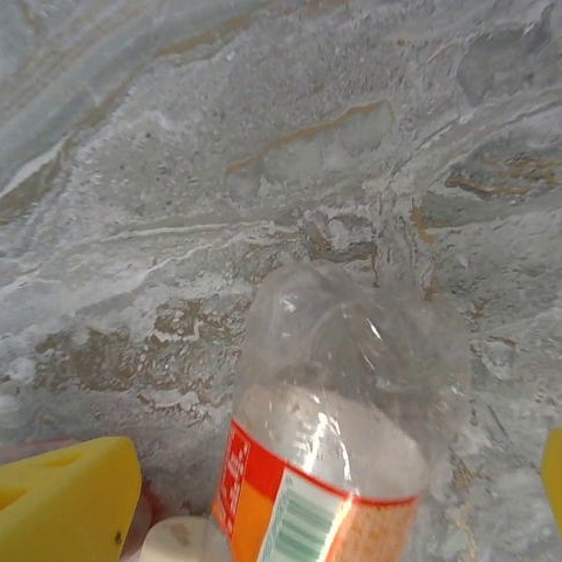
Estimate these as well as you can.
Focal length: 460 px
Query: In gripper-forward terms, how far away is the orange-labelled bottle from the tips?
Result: Close to 0.6 in.
